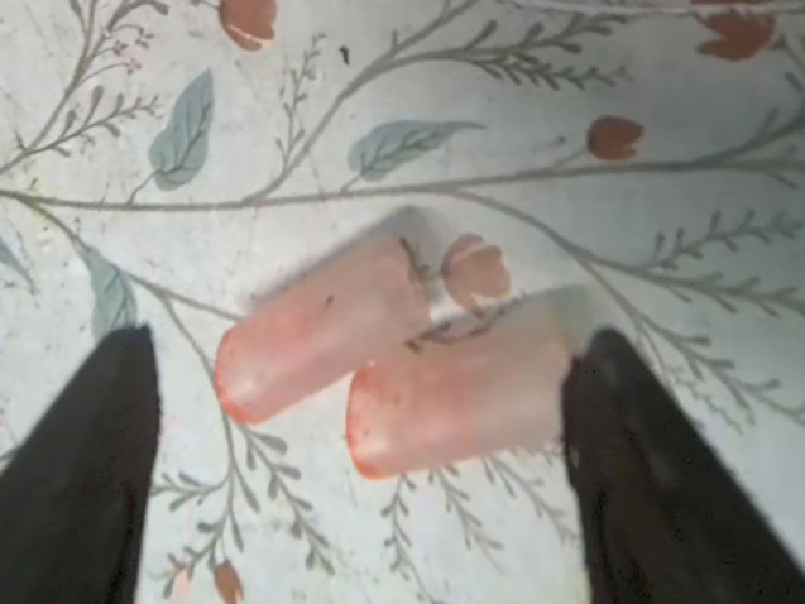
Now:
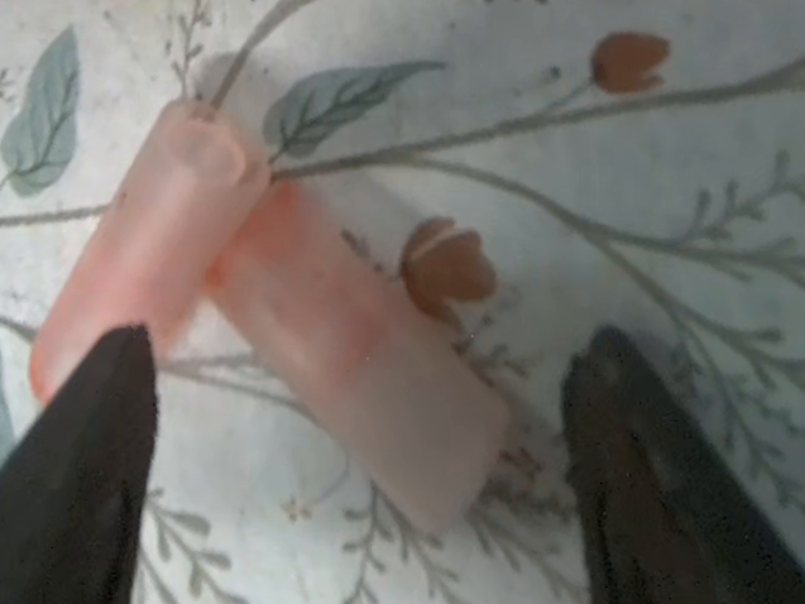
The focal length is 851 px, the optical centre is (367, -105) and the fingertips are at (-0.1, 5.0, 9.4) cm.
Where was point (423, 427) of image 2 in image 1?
[451, 395]
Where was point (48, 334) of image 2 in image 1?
[174, 294]
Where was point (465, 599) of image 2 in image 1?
[472, 514]
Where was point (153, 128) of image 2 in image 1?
[266, 149]
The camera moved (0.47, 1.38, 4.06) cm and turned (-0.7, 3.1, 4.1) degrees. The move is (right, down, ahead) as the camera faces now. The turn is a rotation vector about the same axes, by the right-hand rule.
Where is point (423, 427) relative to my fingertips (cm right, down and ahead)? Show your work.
In image 1: (451, 395)
Lens distortion: small, but non-square pixels can throw off triangulation
Depth: about 9.8 cm
Right of the camera: about 0.7 cm
Down from the camera: about 5.8 cm
Offset = (right, down, depth) - fingertips = (0.7, 5.8, 9.8) - (-0.1, 5.0, 9.4) = (0.8, 0.8, 0.4) cm
Would the fingertips close on that exact spot? yes
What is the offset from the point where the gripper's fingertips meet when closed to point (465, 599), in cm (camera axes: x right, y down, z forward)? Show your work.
In image 1: (472, 514)
Lens distortion: small, but non-square pixels can throw off triangulation
Depth: about 10.2 cm
Right of the camera: about 1.2 cm
Down from the camera: about 7.9 cm
Offset = (right, down, depth) - fingertips = (1.2, 7.9, 10.2) - (-0.1, 5.0, 9.4) = (1.3, 2.9, 0.8) cm
Would the fingertips close on that exact spot? no
